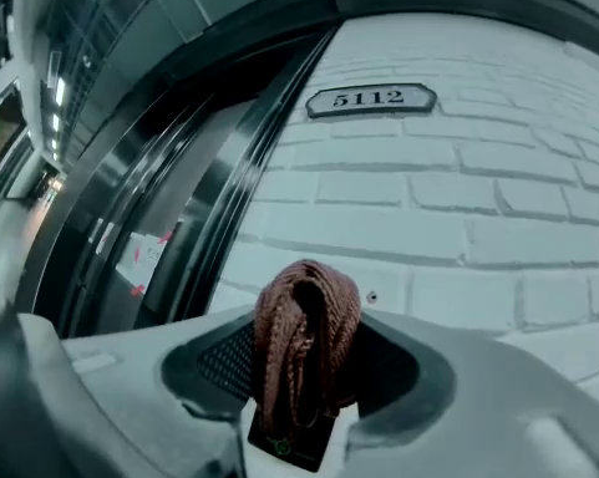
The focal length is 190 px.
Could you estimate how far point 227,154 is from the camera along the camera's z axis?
0.303m

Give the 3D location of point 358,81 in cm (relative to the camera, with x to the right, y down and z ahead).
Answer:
(14.1, -37.9, 34.9)

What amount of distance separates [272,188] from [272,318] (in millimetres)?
227

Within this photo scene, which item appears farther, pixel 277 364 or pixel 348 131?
pixel 348 131

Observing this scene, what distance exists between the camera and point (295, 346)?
0.095 m

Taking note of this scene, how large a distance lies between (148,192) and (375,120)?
43.62 inches

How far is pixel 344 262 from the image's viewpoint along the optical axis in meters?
0.207

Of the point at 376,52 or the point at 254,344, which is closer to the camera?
the point at 254,344

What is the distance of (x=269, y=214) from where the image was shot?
0.878 ft

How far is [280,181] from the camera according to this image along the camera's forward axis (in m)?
0.287

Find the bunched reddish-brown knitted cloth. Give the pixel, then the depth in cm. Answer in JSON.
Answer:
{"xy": [303, 339], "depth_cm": 9.7}

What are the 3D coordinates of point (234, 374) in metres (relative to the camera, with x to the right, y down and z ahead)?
(-0.031, 0.066, 0.082)

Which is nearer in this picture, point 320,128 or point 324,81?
point 320,128

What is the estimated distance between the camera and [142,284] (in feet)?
1.948

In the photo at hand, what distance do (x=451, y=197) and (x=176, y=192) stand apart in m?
0.952

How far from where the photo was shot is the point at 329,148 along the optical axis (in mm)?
282

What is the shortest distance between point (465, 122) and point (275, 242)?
0.364m

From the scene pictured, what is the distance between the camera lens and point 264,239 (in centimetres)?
25.4
